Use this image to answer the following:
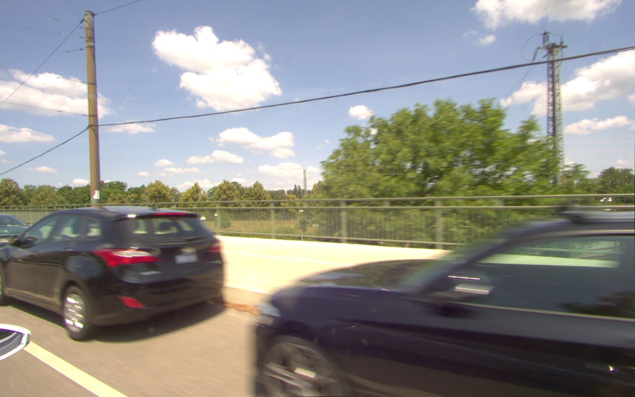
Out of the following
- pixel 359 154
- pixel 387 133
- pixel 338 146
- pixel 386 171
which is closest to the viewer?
pixel 386 171

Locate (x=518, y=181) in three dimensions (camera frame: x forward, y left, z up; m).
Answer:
(12.54, -7.75, 0.85)

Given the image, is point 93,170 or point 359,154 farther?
point 93,170

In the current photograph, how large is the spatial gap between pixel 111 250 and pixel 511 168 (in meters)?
11.9

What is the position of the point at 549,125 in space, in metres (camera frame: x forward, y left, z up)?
(20.23, -14.44, 4.76)

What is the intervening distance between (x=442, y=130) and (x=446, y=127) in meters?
0.15

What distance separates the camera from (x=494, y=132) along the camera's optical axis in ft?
37.6

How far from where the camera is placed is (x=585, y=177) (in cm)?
1207

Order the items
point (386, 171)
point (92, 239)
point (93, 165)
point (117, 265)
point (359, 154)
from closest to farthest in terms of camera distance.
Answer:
1. point (117, 265)
2. point (92, 239)
3. point (386, 171)
4. point (359, 154)
5. point (93, 165)

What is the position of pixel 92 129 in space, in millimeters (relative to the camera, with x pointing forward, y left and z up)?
(17859, 12378, 3945)

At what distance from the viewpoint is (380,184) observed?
9813mm

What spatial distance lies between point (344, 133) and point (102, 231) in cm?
1171

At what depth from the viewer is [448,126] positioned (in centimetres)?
1055

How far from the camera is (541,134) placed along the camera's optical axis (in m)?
10.6

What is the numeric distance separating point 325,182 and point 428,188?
19.0ft

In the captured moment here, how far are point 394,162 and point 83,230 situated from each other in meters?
8.44

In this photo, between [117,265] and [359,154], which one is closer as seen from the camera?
[117,265]

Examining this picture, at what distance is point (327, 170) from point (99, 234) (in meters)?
7.11

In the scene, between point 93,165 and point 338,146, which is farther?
point 93,165

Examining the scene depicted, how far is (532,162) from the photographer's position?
1235 centimetres

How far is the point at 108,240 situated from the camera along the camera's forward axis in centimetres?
363

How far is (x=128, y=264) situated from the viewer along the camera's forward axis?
3.52m

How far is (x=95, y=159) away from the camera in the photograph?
58.9 ft
